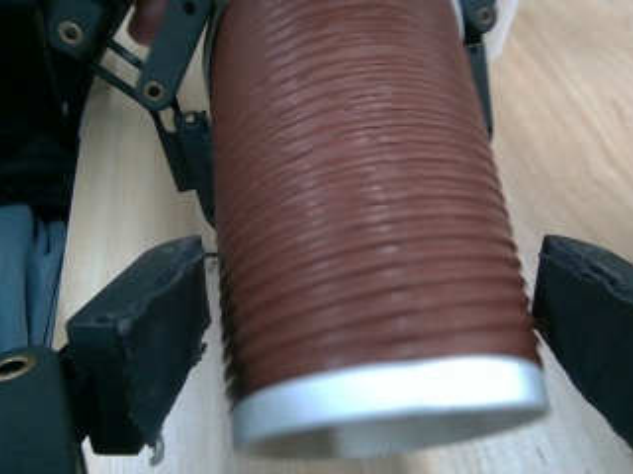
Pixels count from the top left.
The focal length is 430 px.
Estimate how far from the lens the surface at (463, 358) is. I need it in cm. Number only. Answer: 7.5
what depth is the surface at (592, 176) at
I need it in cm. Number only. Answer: 23.4
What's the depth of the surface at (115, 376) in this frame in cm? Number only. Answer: 6.4
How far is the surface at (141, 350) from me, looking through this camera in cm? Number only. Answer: 6.7
